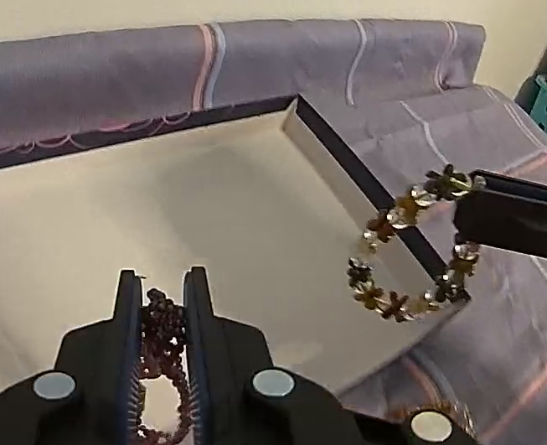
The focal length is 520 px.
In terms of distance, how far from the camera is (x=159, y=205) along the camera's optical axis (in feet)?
0.957

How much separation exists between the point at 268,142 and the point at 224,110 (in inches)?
1.85

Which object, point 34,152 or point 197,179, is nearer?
point 34,152

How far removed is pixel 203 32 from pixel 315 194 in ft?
0.478

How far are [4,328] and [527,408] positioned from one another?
0.996ft

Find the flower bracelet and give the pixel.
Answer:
(406,250)

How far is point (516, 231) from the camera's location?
0.161 m

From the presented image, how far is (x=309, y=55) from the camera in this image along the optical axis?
0.432 m

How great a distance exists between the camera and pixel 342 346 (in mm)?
275

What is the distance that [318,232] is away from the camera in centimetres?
32.2

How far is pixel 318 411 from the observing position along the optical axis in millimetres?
78

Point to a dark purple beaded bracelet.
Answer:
(159, 342)

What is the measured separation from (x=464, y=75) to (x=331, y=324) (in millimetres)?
472

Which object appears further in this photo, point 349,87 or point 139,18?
point 349,87

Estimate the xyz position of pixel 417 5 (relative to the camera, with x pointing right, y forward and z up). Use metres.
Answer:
(0.166, 0.511, 0.226)

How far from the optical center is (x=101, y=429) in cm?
7.4

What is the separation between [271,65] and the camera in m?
0.411

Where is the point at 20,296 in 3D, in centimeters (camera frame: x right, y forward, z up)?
(-12.0, 22.6, -3.9)

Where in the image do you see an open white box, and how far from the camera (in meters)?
(21, 216), 0.252 meters

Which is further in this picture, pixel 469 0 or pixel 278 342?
pixel 469 0
